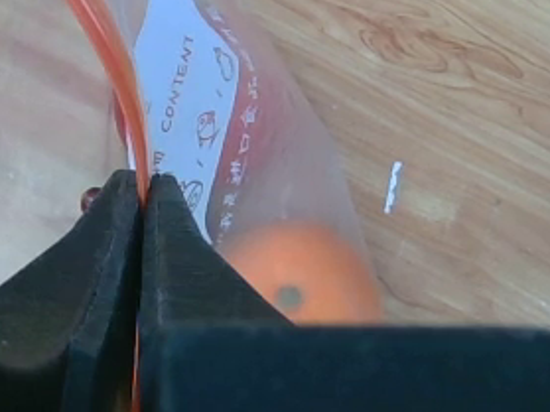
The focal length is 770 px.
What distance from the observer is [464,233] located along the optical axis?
0.384m

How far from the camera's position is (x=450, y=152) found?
38.9 cm

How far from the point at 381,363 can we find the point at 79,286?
0.200 feet

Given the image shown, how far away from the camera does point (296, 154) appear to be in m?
0.371

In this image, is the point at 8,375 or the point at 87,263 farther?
the point at 87,263

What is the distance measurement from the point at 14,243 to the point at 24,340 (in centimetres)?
30.7

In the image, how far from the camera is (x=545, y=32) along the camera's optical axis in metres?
0.402

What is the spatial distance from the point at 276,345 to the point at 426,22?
384 millimetres

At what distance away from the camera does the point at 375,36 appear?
393 millimetres

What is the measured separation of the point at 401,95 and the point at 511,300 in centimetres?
10.9

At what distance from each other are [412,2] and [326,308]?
173 millimetres

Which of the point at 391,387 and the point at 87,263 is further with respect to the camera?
the point at 87,263

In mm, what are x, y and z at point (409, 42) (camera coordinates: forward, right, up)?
(394, 68, 84)

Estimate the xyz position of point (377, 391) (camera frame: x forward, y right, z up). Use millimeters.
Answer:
(34, 4, -8)

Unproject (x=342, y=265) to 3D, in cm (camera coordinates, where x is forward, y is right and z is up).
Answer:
(33.7, 2.7, -2.4)

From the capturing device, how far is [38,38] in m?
0.376

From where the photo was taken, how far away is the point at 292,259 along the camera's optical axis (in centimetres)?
32.5

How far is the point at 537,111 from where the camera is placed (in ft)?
1.299

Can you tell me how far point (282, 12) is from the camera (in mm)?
390

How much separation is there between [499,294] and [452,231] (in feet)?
0.115

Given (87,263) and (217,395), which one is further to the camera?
(87,263)
